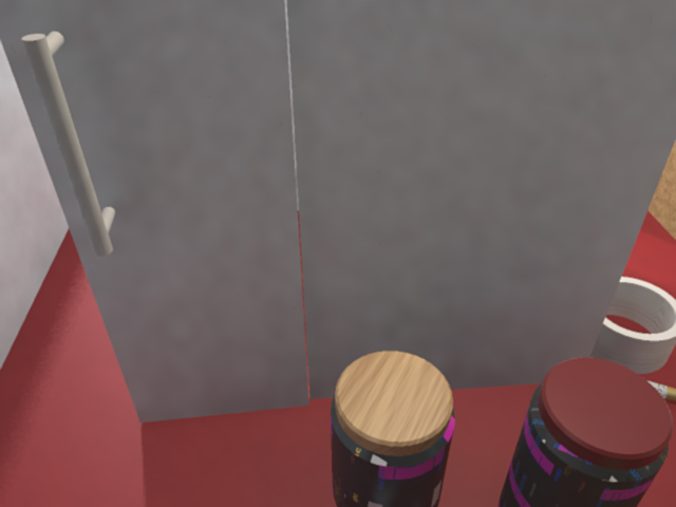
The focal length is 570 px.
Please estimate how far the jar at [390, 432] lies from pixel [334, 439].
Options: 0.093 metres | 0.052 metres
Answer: 0.052 metres
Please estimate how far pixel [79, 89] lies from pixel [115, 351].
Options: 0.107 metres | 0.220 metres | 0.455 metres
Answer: 0.220 metres
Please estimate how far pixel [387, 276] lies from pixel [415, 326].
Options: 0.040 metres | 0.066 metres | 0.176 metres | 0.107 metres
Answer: 0.066 metres
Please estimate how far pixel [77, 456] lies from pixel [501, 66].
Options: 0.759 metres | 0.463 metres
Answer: 0.463 metres
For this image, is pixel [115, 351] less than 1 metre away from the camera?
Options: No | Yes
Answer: Yes
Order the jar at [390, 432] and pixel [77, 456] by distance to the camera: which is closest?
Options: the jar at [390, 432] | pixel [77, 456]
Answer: the jar at [390, 432]
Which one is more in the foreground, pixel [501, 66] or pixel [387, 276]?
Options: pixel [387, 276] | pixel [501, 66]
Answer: pixel [501, 66]
